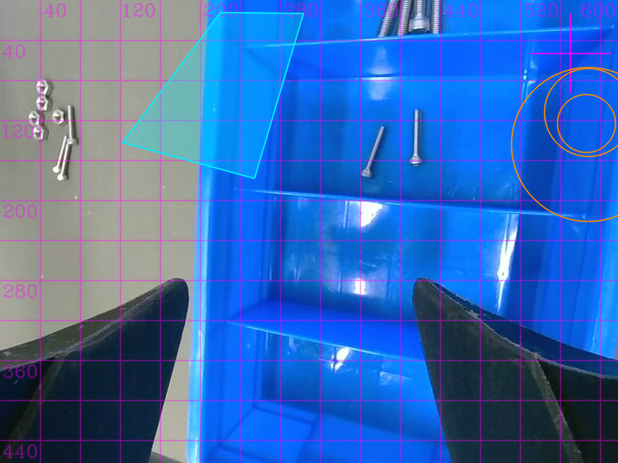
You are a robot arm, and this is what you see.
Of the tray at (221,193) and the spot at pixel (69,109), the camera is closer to the tray at (221,193).
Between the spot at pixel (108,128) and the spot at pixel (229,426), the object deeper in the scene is the spot at pixel (108,128).
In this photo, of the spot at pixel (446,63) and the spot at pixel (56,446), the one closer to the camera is the spot at pixel (56,446).
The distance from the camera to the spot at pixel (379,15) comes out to 10 inches.
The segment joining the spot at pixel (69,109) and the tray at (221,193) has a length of 9 inches.
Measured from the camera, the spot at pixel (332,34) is 10 inches away.
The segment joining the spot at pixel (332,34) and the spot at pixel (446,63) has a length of 3 inches.
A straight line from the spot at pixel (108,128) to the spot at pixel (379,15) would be 10 inches long.
